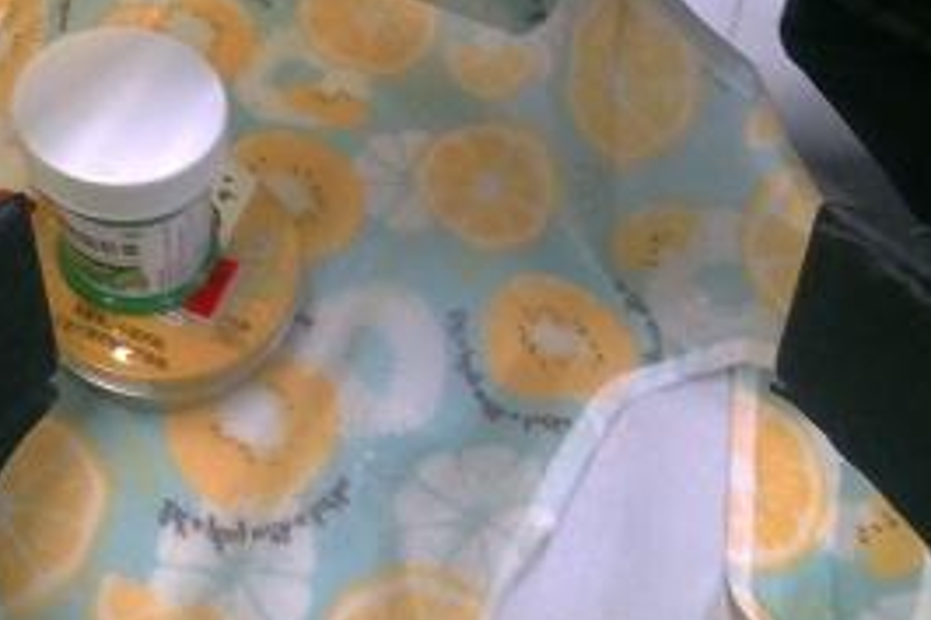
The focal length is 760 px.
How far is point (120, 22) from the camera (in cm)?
25.5
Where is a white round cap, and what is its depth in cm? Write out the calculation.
Location: (120, 92)
Opposite edges: (15, 124), (225, 124)
Size in the image = 225 - 15 = 210 px
Real size ≈ 4.1 cm
Distance = focal length * real size / size in the image = 760 * 4.1 / 210 = 14.8 cm
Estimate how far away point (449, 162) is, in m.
0.25
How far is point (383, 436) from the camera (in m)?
0.20
